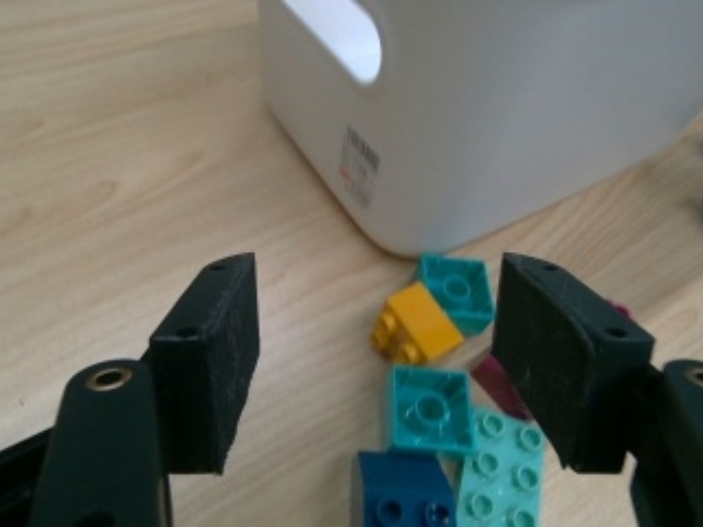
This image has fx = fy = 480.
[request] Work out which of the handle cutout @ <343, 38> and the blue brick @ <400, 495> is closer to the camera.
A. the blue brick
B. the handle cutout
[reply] A
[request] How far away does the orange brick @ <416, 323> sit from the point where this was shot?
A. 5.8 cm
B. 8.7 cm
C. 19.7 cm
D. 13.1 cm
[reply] C
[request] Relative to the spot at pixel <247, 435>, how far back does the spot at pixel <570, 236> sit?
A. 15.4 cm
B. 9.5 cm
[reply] B
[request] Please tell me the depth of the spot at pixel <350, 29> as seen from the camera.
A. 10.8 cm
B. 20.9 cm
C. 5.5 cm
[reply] B
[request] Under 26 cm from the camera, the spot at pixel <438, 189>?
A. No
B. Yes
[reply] B
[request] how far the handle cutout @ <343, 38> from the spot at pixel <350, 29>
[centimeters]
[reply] 0.9 cm
